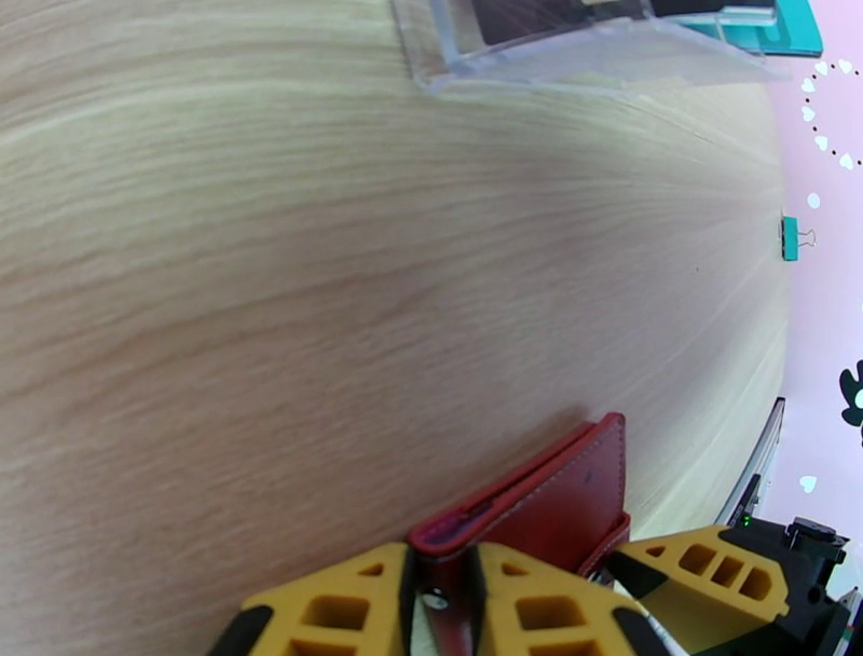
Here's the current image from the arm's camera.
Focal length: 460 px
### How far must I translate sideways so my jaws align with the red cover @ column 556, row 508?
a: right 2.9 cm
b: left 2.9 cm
a: right 2.9 cm

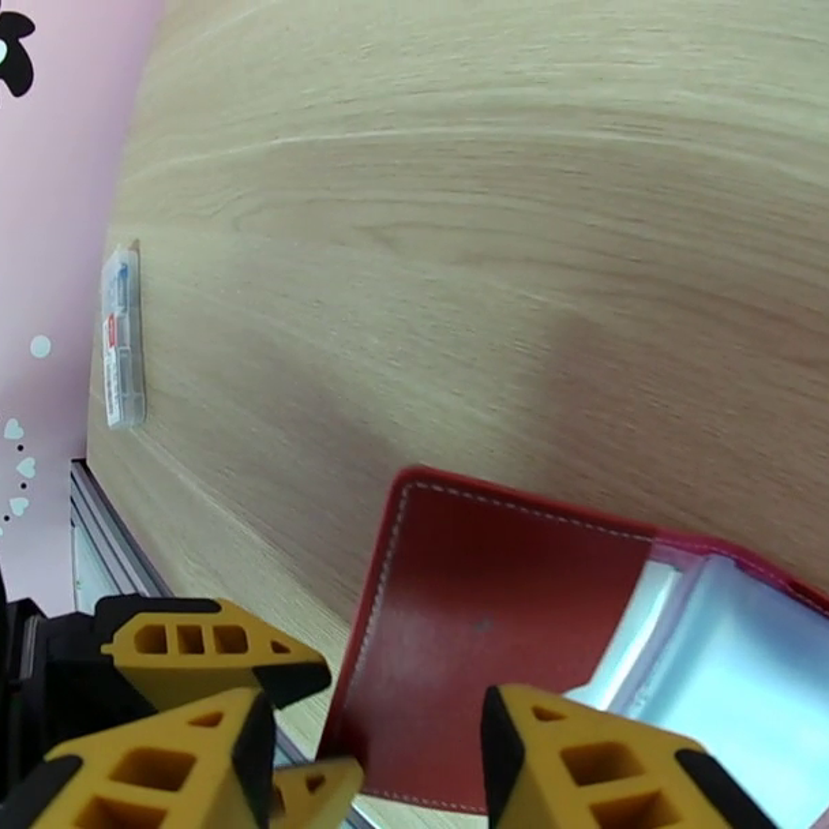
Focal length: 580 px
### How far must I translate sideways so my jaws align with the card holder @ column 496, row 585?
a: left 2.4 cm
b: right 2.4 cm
b: right 2.4 cm

